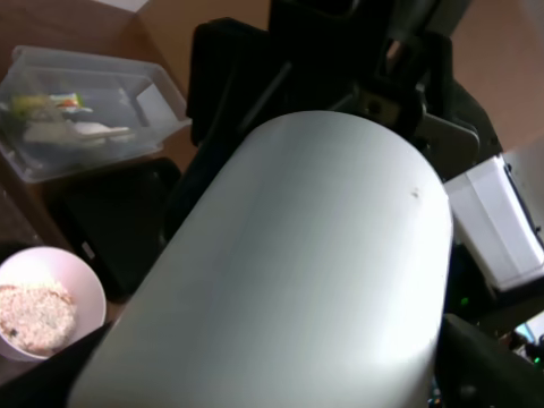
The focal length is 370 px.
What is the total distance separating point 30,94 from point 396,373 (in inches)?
20.67

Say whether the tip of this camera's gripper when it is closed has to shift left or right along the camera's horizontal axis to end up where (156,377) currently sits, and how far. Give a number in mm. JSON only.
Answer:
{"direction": "left", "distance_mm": 19}

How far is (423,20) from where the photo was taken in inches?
7.62

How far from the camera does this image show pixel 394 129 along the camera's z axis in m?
0.157

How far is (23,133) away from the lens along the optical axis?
49.4 cm

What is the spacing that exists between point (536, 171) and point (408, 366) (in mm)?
4015

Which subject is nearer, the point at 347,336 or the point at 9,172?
the point at 347,336

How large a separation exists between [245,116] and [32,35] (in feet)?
2.195

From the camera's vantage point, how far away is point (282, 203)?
3.13 inches

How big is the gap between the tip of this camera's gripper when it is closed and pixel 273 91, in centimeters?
8.5

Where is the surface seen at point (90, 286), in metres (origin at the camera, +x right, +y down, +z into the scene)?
(-0.221, 0.100, 0.452)

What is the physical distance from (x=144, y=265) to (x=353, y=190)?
528 millimetres

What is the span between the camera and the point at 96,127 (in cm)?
61.6

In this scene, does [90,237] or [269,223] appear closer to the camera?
[269,223]

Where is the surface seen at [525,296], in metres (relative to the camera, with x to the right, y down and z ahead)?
(0.247, 0.090, 0.348)

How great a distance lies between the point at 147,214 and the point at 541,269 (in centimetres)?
54.8

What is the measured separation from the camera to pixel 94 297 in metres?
0.449

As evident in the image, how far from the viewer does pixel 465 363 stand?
0.241 feet

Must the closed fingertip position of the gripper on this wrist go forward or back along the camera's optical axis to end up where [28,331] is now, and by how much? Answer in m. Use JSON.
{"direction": "forward", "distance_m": 0.296}

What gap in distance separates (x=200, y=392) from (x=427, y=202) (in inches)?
2.67

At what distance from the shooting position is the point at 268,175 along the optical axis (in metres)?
0.088

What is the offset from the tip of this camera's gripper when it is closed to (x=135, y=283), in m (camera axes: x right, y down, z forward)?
(-0.194, 0.079, 0.429)

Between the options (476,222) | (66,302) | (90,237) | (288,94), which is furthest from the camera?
(90,237)

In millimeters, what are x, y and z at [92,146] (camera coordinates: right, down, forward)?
(-283, -90, 586)

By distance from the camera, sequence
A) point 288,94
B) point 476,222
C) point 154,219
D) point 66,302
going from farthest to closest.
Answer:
point 154,219
point 66,302
point 476,222
point 288,94

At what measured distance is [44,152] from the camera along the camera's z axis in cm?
51.6

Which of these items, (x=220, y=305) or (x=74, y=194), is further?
(x=74, y=194)
